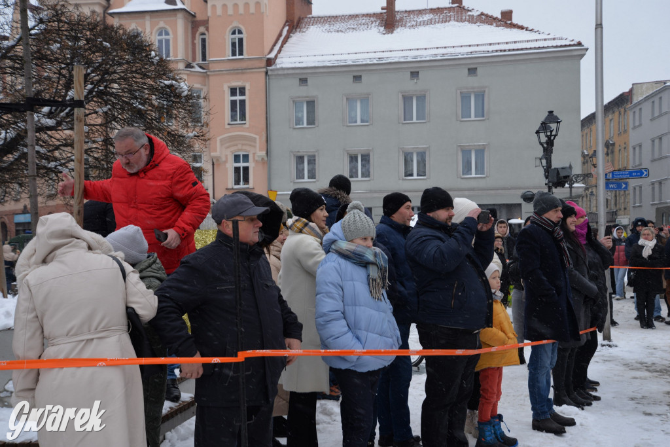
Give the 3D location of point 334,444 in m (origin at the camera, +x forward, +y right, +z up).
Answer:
(5.32, -0.01, -1.87)

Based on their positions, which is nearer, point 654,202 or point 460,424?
point 460,424

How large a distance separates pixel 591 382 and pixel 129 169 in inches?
231

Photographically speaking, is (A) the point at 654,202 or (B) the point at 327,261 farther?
(A) the point at 654,202

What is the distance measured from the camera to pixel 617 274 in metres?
17.4

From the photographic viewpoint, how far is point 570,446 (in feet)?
17.5

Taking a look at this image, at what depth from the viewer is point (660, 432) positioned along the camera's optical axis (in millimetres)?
5754

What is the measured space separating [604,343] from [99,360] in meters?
8.93

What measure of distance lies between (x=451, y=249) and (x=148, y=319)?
221 cm

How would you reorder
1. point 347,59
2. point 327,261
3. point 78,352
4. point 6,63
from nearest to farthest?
point 78,352 < point 327,261 < point 6,63 < point 347,59

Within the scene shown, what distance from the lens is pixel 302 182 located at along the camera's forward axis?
32.9m

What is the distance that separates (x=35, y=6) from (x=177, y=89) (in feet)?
15.6

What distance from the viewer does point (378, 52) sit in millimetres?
32406

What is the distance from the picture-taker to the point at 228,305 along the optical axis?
352cm

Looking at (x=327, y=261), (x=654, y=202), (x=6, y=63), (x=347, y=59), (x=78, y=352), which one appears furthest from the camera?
(x=654, y=202)

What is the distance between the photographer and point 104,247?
3.47m

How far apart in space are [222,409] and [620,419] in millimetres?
4501

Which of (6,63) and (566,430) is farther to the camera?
(6,63)

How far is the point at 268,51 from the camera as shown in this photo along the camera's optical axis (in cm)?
3369

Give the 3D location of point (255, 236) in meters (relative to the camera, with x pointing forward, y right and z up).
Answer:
(3.72, -0.47, -0.08)

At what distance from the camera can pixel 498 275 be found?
5844 mm

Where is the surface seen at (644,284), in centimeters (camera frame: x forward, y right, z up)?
(1238, 611, -120)

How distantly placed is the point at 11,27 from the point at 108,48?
11.8 ft
